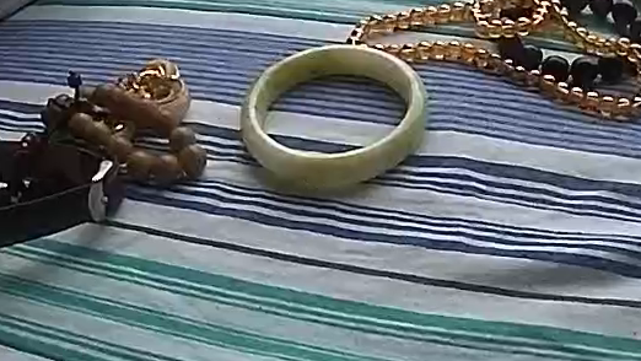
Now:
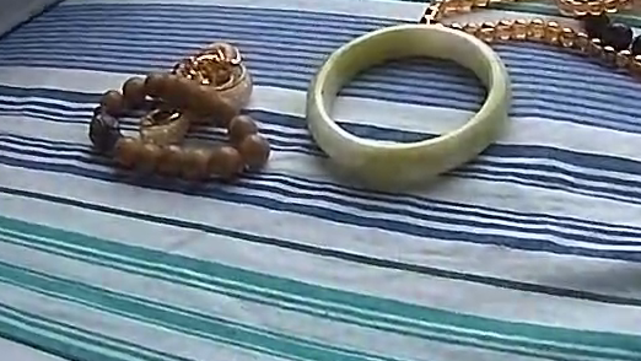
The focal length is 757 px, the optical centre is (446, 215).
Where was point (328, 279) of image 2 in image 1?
[260, 276]
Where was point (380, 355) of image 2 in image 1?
[308, 344]
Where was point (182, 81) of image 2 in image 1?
[125, 95]
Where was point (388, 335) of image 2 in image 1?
[315, 326]
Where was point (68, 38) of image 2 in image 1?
[16, 52]
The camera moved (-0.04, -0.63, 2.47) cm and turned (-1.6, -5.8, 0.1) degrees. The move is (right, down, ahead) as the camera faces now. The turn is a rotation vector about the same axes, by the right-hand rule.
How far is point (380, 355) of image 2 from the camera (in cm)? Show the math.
Match in image 1: (308, 344)
Lens distortion: small
Corrected for the turn = (308, 344) rotated by (1.6, 5.8, -0.1) degrees = (387, 321)
Disparity in y = 321 - 355 = -34 px
Pixels from centre = 321 - 215 = 106 px
Depth = (focal length · move down - pixels from centre · move ahead) / disparity = (757 · (-0.63) - 106 · 2.47) / (-34) = (-476.91 - 261.82) / (-34) = -738.73 / (-34) = 21.7 cm
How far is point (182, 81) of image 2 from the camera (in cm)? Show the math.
Match in image 1: (125, 95)
Lens distortion: too large to triangulate
Depth by eye ≈ 28.4 cm
